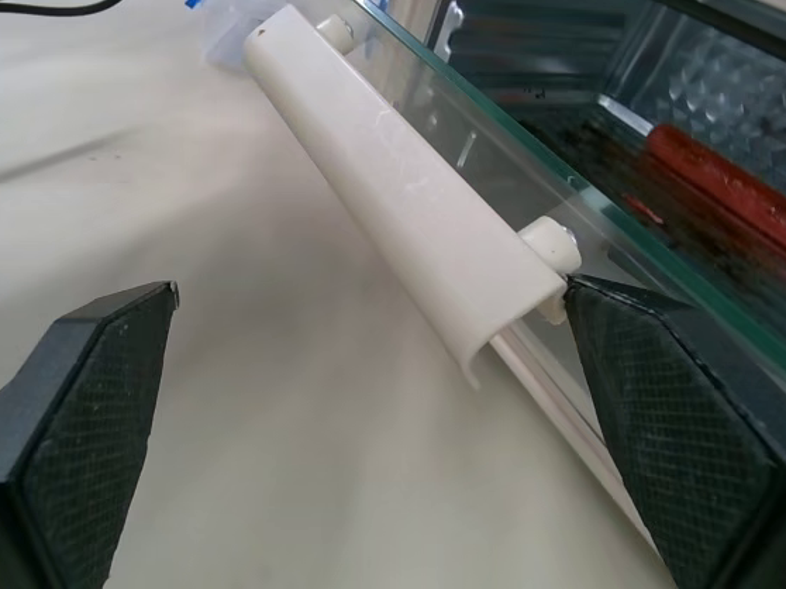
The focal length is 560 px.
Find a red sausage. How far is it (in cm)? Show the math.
Location: (737, 190)
Edges: (721, 204), (744, 170)
Size in the image = sqrt((744 - 721)^2 + (204 - 170)^2) = 41 px
Actual size ≈ 2.3 cm
Depth = focal length * actual size / size in the image = 560 * 2.3 / 41 = 31.4 cm
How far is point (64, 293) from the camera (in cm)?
23.5
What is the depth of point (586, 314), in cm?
9.2
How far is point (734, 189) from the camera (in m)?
0.305
